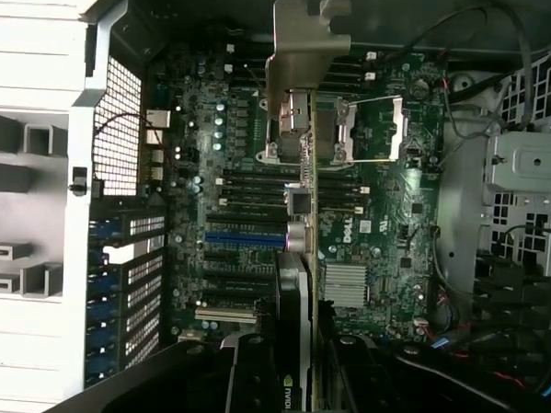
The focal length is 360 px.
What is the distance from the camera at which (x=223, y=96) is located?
38.4 centimetres

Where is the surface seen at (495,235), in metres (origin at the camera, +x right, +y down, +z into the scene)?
(0.233, 0.030, 0.381)

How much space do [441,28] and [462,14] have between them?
35mm

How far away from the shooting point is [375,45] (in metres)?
0.37

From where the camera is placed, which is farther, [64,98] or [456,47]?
[64,98]

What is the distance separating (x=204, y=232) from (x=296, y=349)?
10.77 inches

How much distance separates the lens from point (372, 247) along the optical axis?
383mm

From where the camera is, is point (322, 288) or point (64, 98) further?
point (64, 98)

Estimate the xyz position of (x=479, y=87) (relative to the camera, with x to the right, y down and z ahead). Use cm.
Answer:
(22.1, -12.8, 38.9)

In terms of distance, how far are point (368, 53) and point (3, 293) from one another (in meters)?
0.49

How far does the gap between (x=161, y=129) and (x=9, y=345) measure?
1.034 feet

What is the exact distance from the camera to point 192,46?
0.38m

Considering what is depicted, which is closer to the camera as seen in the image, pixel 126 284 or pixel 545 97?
pixel 126 284

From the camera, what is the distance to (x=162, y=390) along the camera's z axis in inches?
3.43

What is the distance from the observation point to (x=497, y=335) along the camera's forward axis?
310 millimetres

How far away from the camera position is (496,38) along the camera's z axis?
0.34m

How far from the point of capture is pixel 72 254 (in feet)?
0.79

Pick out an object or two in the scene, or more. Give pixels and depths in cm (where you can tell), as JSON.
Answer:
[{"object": "gpu", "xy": [294, 258]}, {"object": "motherboard", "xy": [385, 230], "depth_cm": 38.3}]
